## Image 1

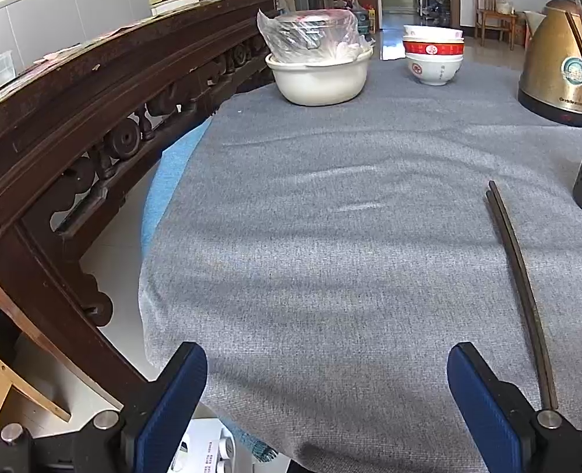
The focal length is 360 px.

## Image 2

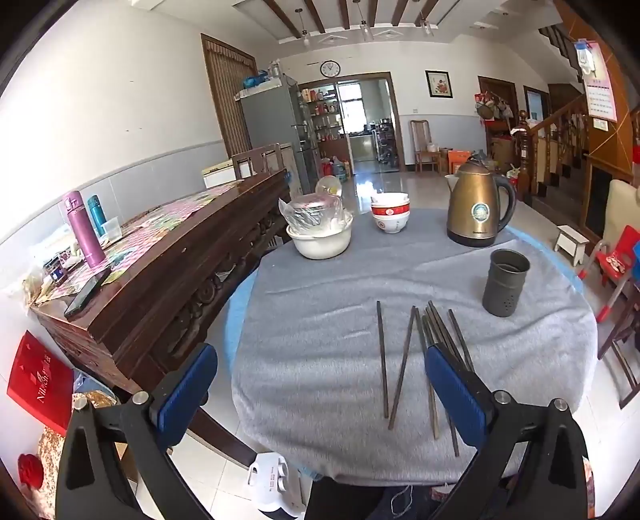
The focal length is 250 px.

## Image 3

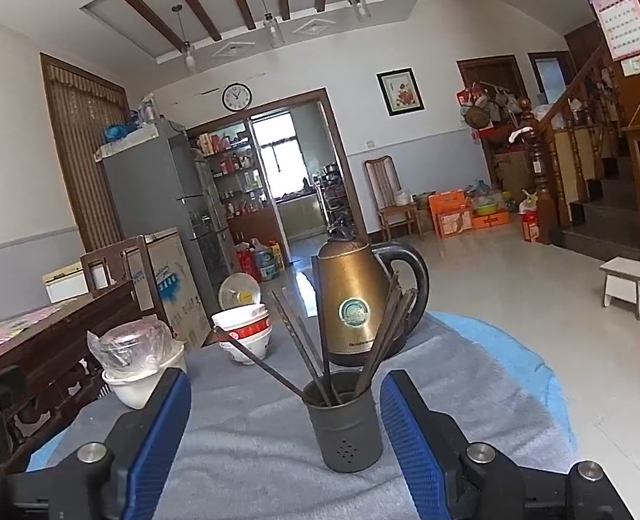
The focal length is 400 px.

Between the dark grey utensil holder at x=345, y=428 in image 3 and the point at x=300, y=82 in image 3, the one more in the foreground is the dark grey utensil holder at x=345, y=428 in image 3.
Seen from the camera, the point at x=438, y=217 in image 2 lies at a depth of 83.1 cm.
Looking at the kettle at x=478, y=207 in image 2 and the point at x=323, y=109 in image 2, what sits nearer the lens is the kettle at x=478, y=207 in image 2.
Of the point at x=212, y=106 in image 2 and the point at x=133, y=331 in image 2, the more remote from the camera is the point at x=212, y=106 in image 2.
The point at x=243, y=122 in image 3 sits 471.6 cm from the camera.
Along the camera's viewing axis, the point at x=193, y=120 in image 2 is 171.7 cm out.
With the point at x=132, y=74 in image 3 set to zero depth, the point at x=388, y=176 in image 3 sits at 97.8 cm.
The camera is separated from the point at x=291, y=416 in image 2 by 29.0 cm.
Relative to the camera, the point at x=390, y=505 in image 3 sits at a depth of 34.3 cm.
